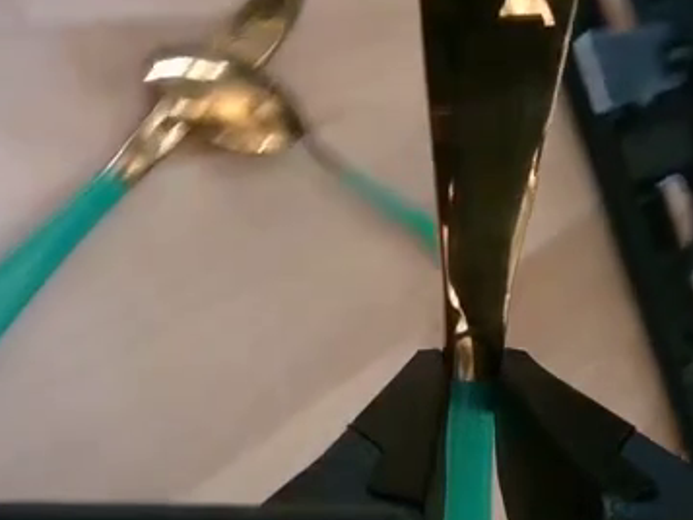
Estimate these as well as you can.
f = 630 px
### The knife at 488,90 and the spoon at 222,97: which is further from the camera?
the spoon

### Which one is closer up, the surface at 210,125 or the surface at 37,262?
the surface at 37,262

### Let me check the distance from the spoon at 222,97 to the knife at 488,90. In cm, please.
15.2 centimeters

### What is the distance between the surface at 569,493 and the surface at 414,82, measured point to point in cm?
25.9 centimeters

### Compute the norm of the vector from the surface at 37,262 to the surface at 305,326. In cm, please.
9.1 centimeters

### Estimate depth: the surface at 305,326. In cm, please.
22.8 centimeters

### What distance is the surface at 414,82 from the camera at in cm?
29.7 centimeters

